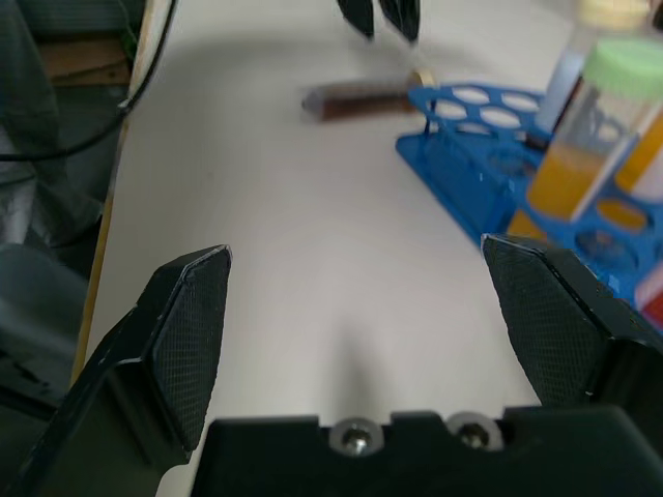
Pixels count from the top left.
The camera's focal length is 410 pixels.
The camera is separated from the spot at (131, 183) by 265 millimetres.
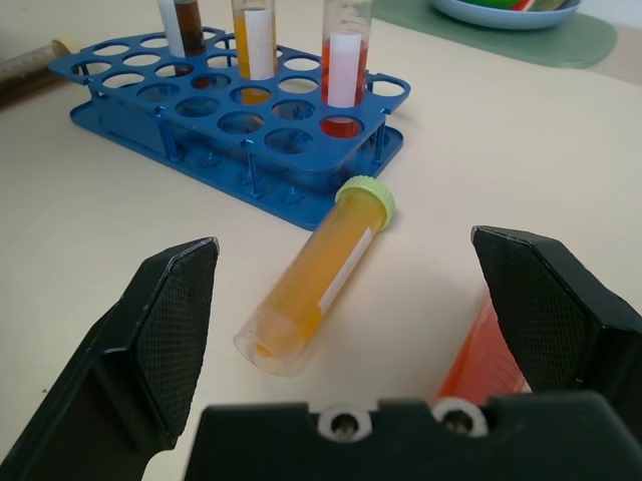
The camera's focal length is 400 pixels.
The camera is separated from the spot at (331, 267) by 195 millimetres.
